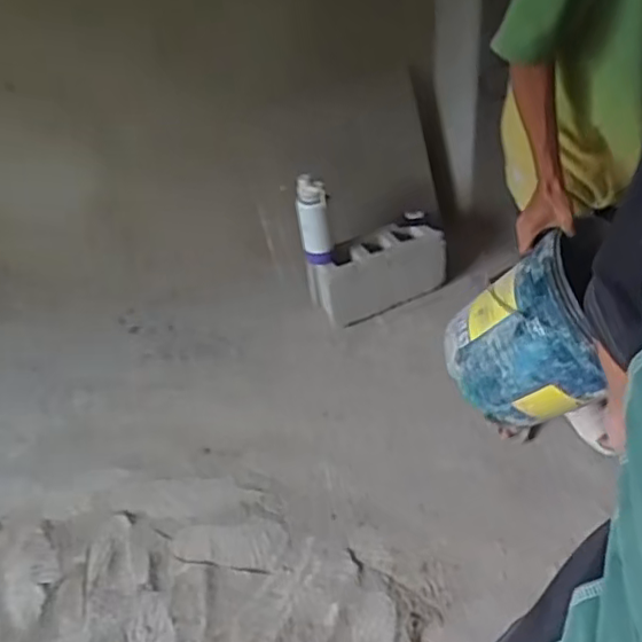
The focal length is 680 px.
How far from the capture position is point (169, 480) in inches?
66.40

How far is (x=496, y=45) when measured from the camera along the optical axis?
984mm

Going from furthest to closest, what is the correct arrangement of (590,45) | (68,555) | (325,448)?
(325,448) → (68,555) → (590,45)

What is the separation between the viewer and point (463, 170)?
215.3 centimetres

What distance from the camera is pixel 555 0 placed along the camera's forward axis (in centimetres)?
93.0

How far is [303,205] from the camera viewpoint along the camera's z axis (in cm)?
174.9

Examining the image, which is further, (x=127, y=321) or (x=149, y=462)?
(x=127, y=321)

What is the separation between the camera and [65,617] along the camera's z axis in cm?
145.3

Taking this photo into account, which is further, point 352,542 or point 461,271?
point 461,271

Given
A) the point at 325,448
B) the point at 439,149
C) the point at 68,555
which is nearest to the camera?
the point at 68,555

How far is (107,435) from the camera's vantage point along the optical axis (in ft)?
5.969

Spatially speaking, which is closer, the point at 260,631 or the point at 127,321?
the point at 260,631

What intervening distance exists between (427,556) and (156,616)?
0.588 meters

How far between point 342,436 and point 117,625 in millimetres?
681

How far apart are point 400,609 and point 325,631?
161 millimetres

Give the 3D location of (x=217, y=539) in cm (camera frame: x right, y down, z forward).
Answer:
(-23.6, 49.6, 155.0)

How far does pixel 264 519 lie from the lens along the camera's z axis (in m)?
1.577

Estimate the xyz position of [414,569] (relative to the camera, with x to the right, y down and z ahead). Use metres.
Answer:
(0.199, 0.529, 1.456)

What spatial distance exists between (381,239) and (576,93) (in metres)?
0.908

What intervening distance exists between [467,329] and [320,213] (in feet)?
2.375

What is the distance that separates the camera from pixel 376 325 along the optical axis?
198.2cm

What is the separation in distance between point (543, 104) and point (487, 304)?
0.335 meters

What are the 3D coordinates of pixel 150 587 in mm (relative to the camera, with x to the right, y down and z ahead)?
(-372, 582, 1490)
